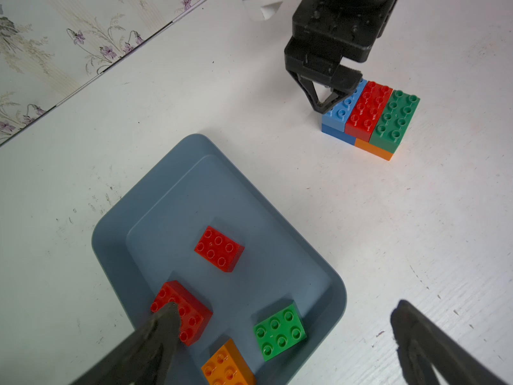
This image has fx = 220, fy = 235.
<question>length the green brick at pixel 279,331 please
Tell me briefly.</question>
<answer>Probably 4.9cm.</answer>
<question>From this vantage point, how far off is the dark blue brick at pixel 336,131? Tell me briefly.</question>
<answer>That's 28.1cm.</answer>
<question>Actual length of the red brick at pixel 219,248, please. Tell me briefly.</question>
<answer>Roughly 5.2cm.</answer>
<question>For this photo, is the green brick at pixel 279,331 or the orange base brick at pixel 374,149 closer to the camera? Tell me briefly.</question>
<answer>Looks like the green brick.</answer>
